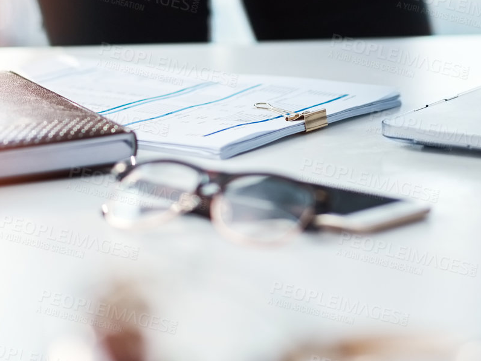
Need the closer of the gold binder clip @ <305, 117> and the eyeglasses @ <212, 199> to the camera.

eyeglasses

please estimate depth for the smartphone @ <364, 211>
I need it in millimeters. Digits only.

774

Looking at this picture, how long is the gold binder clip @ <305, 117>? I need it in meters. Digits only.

0.052

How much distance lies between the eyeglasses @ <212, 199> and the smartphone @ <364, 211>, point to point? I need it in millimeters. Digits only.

85

